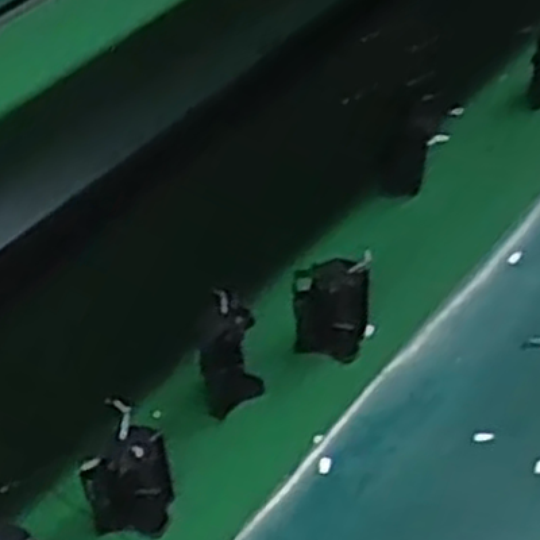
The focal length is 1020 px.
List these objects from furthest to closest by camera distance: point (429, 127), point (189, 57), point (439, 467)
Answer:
1. point (189, 57)
2. point (429, 127)
3. point (439, 467)

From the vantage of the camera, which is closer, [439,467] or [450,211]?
[439,467]

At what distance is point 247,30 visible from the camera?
115.6 centimetres

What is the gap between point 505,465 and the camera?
26.11 inches

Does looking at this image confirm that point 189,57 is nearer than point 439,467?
No

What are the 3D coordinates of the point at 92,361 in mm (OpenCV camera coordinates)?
(-147, 75, 844)

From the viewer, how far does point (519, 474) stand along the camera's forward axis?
658 millimetres

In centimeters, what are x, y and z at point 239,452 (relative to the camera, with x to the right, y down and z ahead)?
(-2.1, 12.4, 68.7)

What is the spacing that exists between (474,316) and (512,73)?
10.78 inches

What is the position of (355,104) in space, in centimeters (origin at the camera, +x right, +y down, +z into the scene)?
(7.8, -14.9, 96.6)

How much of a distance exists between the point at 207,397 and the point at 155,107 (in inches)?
18.79

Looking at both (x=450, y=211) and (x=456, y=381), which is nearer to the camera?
(x=456, y=381)

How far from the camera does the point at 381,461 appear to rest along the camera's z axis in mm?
658

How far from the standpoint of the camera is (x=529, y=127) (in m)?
0.941

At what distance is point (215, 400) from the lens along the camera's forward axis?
72.5 cm

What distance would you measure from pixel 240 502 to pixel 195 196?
0.367 m

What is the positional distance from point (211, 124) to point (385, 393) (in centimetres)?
34.0

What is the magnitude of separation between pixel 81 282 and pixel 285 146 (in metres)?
0.230

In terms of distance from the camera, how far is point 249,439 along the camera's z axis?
2.289ft

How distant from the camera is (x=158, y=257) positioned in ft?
3.005

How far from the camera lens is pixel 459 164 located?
90.1cm

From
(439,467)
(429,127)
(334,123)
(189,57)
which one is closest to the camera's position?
(439,467)

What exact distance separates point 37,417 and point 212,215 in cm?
26.4
